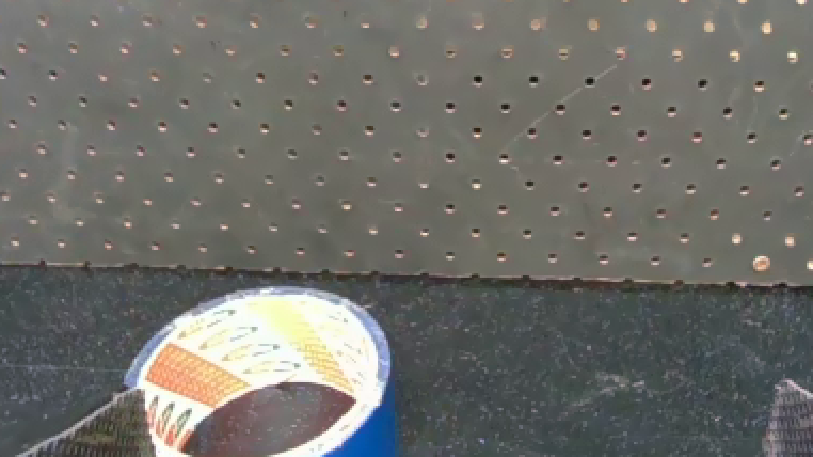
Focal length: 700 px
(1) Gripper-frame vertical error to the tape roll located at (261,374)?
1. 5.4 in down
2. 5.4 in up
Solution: 1
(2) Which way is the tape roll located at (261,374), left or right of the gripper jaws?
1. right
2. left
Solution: 2
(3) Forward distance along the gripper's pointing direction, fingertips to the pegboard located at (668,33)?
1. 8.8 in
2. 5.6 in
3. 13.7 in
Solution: 1
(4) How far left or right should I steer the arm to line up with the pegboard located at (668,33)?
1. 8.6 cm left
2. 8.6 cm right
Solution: 2
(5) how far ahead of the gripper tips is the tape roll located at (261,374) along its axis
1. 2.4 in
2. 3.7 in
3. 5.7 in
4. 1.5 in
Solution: 3
